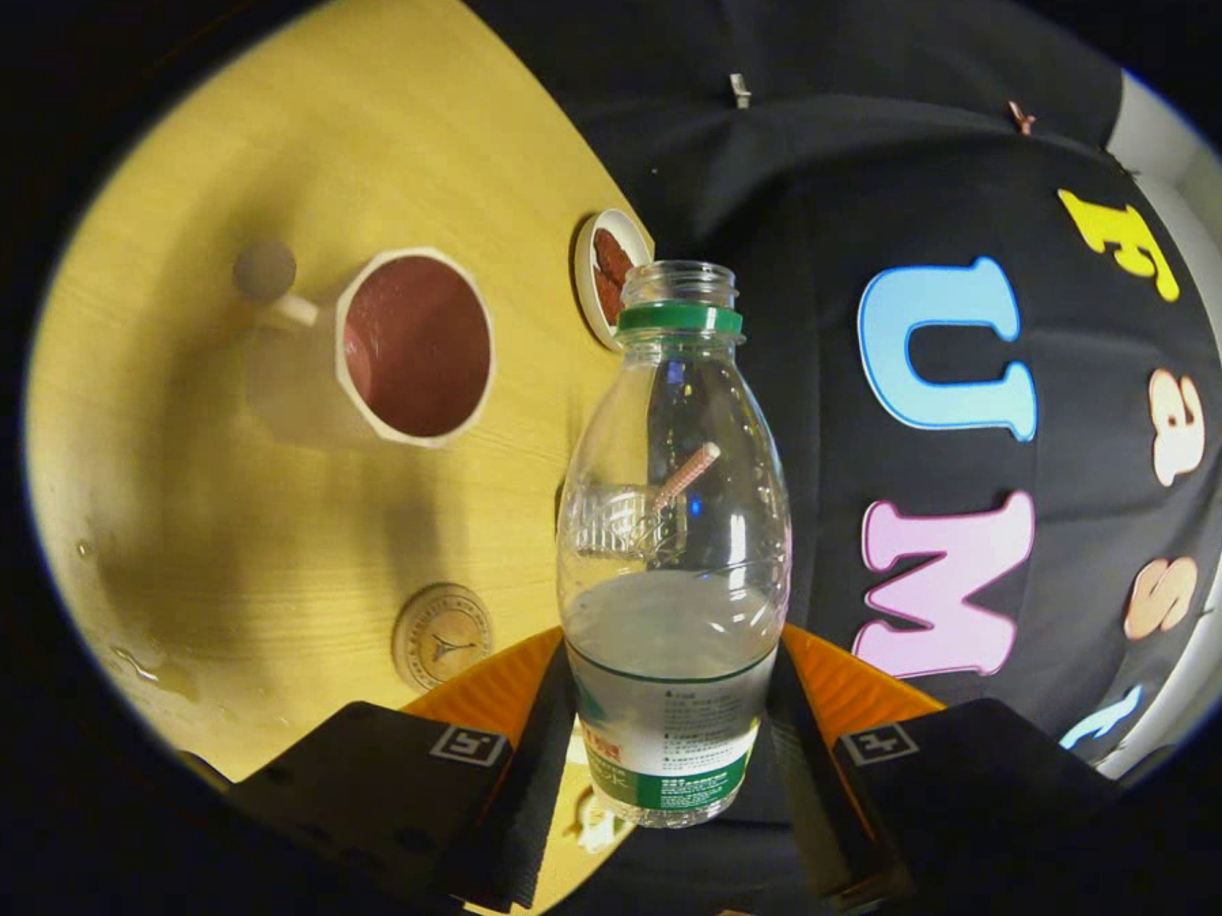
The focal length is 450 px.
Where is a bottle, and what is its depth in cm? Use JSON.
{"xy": [673, 549], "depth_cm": 9.5}
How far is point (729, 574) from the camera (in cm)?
9.6
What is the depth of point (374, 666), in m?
0.166
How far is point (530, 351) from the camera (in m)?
0.368
